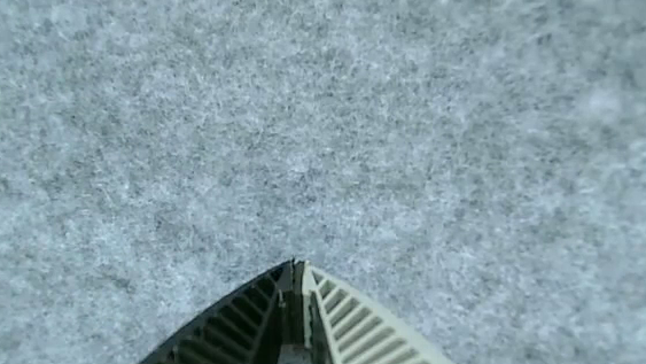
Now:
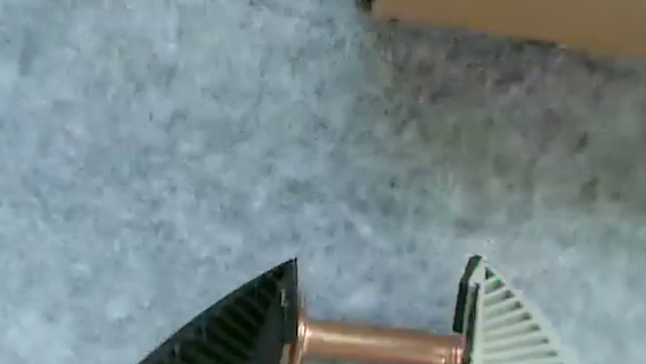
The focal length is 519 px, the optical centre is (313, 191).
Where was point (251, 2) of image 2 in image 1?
out of view
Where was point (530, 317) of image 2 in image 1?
on the gripper
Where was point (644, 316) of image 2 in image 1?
out of view
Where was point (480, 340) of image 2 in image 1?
on the gripper
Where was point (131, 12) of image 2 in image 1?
out of view
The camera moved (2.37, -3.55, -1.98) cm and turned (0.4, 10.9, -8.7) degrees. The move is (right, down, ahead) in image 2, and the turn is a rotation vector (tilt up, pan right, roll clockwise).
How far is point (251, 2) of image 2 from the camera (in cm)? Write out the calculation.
Same point in image 1: out of view, so can't triangulate
Estimated depth ≈ 12.2 cm
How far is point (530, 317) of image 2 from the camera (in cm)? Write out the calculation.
Same point in image 1: it moves with the camera, so can't triangulate
Estimated depth ≈ 10.2 cm
